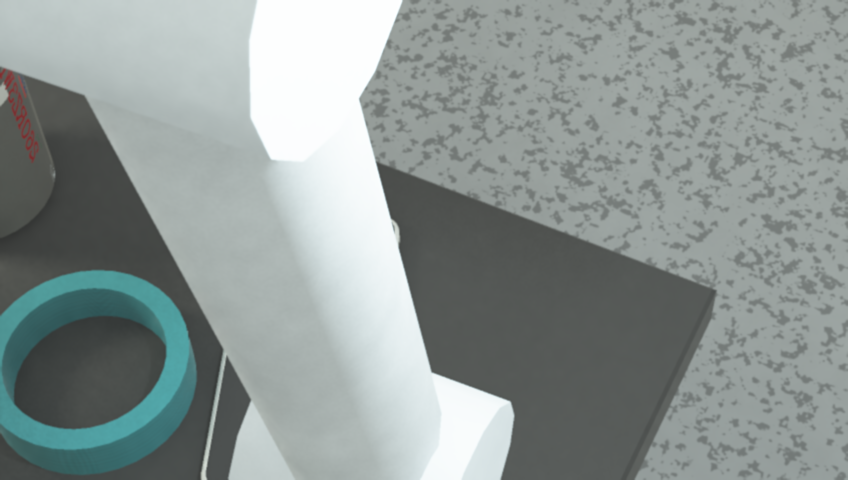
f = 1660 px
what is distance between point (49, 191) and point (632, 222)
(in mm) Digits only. 928
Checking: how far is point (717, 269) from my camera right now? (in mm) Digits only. 1642
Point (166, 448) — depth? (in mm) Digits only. 763
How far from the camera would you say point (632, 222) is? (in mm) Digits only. 1679
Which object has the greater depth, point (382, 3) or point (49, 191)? point (49, 191)
